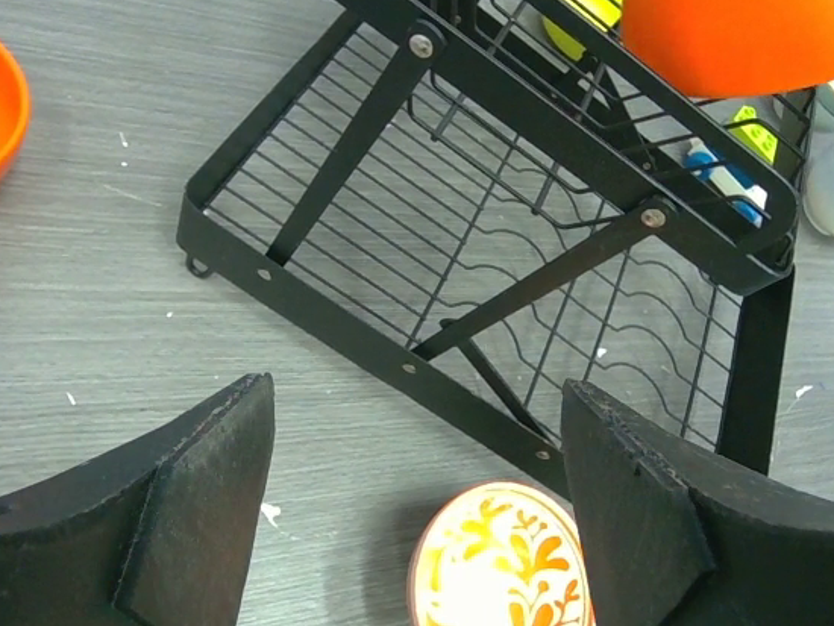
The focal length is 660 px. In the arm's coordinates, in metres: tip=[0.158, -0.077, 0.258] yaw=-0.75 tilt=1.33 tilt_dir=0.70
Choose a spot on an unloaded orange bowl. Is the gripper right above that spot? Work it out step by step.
Unloaded orange bowl: pixel (749, 25)
Where the gripper would land: (222, 523)
Offset right in the picture ≈ 0.072 m
Offset up in the picture ≈ 0.097 m
Picture right, in the arm's axes = (cos(yaw), sin(yaw)) = (cos(-0.75), sin(-0.75)) = (0.732, -0.682)
Picture up, in the arm's axes = (-sin(yaw), cos(yaw)) = (0.682, 0.732)
Move = offset right × picture right + offset up × picture up = 0.072 × (0.732, -0.682) + 0.097 × (0.682, 0.732) = (0.119, 0.022) m
Goal = tip + move = (0.158, -0.077) + (0.119, 0.022) = (0.277, -0.055) m
Length of the move = √(0.119² + 0.022²) = 0.121 m
Lined up (within 0.02 m)? 0.121 ≥ 0.02, so no
